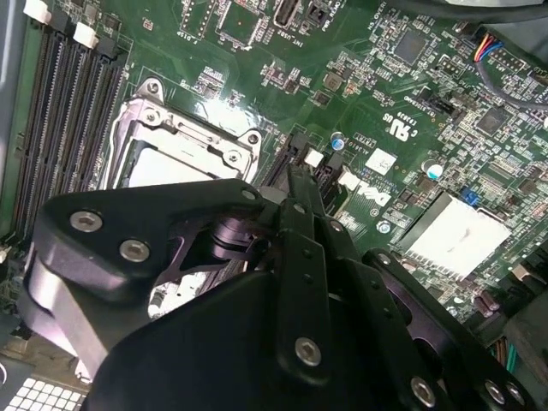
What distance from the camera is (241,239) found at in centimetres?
11.7

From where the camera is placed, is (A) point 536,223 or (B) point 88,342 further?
(A) point 536,223

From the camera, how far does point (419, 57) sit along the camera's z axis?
15.8 cm

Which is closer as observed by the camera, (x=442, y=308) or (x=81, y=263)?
(x=81, y=263)

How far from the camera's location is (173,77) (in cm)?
16.6

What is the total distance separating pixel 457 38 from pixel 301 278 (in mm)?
140

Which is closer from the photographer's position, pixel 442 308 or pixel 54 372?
pixel 442 308

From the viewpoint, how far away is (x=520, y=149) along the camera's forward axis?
0.18 meters

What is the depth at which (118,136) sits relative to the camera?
0.18 metres

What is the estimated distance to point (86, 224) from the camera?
0.07 meters

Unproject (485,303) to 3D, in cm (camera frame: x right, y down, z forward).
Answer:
(14.0, 6.6, 22.1)

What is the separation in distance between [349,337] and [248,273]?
0.098 feet

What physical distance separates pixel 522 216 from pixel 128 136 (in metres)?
0.23

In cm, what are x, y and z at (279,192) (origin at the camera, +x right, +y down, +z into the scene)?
(0.3, -0.5, 14.6)

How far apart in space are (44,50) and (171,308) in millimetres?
174

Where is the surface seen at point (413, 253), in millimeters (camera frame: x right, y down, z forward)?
(87, 32, 210)

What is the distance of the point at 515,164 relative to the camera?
18.1 centimetres

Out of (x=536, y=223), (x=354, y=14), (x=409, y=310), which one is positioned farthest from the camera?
(x=536, y=223)

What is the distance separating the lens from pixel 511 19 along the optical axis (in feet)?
0.46

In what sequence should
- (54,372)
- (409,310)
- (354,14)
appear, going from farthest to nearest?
(54,372) → (354,14) → (409,310)

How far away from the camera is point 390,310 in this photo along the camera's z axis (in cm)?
8.9

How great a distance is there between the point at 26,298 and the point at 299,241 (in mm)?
70

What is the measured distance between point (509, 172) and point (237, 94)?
0.15 meters
